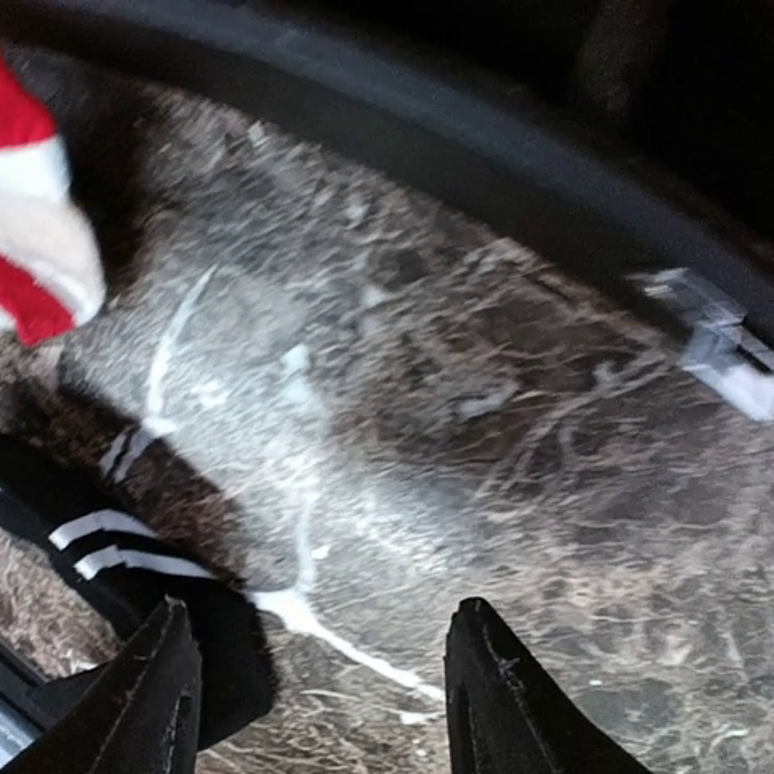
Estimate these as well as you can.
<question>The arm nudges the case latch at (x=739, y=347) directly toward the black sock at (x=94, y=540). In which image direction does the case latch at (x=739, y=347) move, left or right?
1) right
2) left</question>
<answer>2</answer>
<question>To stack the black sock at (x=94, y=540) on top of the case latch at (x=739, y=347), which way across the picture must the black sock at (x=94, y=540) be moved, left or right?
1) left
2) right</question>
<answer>2</answer>
